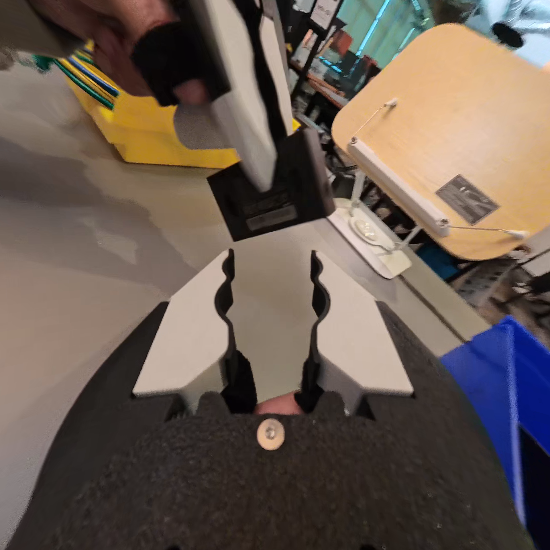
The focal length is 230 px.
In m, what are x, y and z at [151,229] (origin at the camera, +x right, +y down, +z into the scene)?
(-0.133, -0.049, 0.248)

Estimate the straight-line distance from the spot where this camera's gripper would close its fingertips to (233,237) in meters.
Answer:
0.052

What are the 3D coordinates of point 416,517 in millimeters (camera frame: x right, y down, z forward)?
(24, 41, 39)

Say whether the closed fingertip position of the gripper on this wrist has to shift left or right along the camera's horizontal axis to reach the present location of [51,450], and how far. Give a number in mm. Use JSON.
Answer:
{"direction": "left", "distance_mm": 48}

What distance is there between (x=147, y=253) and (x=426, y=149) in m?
0.416

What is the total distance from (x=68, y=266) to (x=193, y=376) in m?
0.191

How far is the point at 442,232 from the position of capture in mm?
324

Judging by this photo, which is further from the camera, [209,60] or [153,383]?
[209,60]

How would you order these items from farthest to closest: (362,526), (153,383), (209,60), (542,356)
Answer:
(542,356)
(209,60)
(153,383)
(362,526)

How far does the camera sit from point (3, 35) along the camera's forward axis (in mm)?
133

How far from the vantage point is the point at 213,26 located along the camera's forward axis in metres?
0.099

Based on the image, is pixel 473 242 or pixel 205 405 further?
pixel 473 242

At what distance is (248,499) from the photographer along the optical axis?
0.135ft

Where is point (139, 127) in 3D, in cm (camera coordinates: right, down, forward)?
(-15.6, -16.9, 26.4)

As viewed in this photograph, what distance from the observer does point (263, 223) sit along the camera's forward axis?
170mm

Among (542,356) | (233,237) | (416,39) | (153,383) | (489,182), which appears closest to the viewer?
(153,383)

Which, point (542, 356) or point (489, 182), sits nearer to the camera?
point (542, 356)

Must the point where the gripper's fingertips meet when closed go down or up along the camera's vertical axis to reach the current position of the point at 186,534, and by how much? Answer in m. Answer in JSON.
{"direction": "down", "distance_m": 0.057}

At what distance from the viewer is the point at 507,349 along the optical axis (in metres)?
0.230

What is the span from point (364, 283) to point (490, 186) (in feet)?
0.693

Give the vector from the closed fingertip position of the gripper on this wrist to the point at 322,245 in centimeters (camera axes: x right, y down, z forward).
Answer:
(8.2, -3.5, 24.3)

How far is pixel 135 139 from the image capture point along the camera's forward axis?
0.897 feet

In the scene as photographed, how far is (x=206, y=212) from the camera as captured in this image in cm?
30.8

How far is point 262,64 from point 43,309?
0.714 ft

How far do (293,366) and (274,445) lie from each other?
0.604 ft

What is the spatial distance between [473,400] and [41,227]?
0.410 meters

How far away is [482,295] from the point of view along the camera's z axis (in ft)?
5.892
